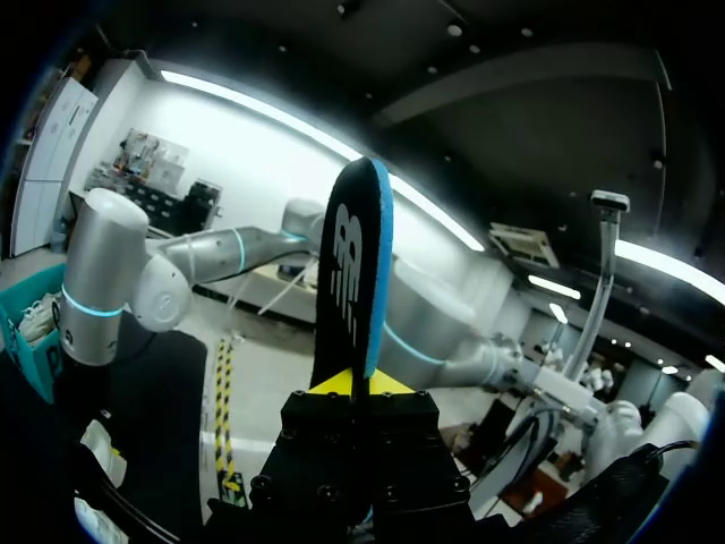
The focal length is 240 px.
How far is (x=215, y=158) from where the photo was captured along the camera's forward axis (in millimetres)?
2229

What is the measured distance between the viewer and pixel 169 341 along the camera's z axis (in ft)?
2.07

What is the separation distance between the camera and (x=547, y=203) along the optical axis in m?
2.60

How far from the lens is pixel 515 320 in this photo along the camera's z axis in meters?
5.85

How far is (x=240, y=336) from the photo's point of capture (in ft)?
7.57

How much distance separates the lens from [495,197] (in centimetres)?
338.4

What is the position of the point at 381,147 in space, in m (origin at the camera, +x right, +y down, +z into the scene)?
(0.230, -1.747, 2.846)

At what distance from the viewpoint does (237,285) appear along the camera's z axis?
2.82 metres

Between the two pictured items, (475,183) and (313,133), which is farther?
(475,183)

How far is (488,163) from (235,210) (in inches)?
132.51

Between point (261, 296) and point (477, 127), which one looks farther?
point (261, 296)

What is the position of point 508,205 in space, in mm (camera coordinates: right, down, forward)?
(2409, -1225, 3345)

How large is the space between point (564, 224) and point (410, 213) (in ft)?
7.99

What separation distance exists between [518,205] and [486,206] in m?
0.69

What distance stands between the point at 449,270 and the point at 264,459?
4077 millimetres

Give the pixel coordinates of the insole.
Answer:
(354, 273)

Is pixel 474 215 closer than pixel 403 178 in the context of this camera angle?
No

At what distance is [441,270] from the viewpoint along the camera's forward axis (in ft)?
13.67
